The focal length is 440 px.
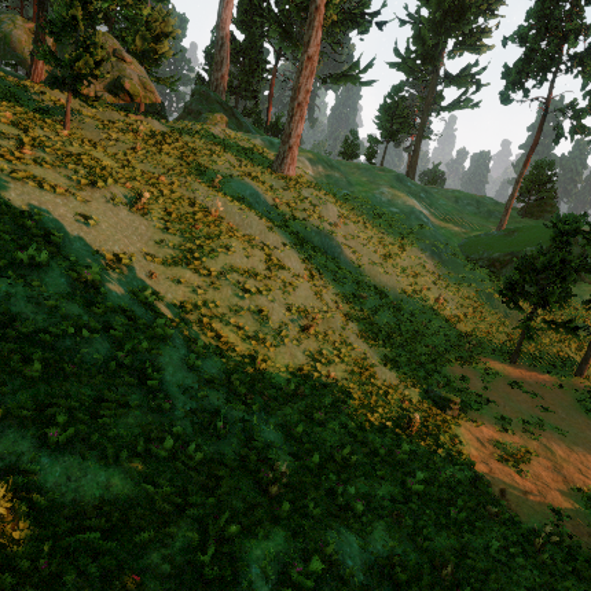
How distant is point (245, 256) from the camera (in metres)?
19.1

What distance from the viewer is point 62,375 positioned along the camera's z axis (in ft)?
28.6

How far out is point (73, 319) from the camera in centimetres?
1001

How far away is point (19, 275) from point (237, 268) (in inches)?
335

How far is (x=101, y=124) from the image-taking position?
2439 centimetres

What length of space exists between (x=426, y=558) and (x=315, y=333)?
32.4 ft

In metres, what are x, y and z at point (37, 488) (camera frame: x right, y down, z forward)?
(-3.99, 3.02, 6.80)

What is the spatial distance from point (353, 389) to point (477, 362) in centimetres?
1120

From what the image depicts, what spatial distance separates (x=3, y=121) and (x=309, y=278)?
1355cm

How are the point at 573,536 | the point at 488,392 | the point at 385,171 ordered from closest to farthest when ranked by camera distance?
the point at 573,536, the point at 488,392, the point at 385,171

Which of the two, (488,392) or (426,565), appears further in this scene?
(488,392)

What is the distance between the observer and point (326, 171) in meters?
40.7

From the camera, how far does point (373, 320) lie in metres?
22.5

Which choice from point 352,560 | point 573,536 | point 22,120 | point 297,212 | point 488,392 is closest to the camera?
point 352,560

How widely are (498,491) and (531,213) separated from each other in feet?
138

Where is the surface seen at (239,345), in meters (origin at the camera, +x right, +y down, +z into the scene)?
(-1.86, 1.74, 14.96)

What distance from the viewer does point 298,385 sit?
1428 cm

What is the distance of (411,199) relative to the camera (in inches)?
1632

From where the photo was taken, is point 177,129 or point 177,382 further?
point 177,129

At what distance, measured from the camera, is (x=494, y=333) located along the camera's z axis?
2808 centimetres

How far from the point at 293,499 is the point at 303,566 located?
213 cm

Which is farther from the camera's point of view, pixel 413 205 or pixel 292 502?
pixel 413 205

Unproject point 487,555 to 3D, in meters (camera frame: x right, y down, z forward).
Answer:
(4.78, 6.48, 10.28)
